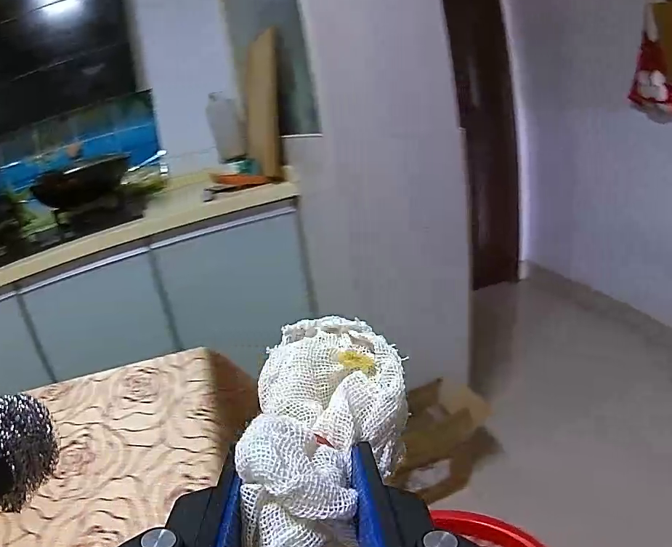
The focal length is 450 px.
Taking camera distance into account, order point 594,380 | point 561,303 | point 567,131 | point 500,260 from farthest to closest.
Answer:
1. point 500,260
2. point 561,303
3. point 567,131
4. point 594,380

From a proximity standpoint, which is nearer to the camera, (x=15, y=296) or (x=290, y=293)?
(x=15, y=296)

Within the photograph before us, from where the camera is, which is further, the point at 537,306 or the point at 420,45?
the point at 537,306

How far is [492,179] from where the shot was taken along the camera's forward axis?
82.17 inches

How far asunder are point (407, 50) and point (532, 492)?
1.106 m

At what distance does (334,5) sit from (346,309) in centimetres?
66.1

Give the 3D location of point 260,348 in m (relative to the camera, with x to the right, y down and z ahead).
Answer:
(-0.206, 0.204, 1.198)

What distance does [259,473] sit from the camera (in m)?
0.094

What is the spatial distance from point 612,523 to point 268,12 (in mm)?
1547

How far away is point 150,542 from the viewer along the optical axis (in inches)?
2.51

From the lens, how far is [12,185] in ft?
4.123

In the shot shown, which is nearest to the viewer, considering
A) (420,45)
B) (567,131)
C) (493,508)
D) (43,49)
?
(420,45)

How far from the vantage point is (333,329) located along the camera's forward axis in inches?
5.72

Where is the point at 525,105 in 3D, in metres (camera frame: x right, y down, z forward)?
(0.954, -0.877, 2.011)

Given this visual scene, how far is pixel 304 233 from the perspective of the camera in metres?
1.148

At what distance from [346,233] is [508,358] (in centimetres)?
103.2

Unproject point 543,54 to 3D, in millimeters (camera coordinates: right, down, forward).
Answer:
(982, -1070, 1775)

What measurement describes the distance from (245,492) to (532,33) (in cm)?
231.0

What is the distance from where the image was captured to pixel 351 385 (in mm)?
124

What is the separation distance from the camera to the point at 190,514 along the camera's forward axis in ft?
0.258

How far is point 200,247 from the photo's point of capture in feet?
3.485

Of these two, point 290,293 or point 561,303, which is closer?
point 290,293

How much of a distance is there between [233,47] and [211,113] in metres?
0.258
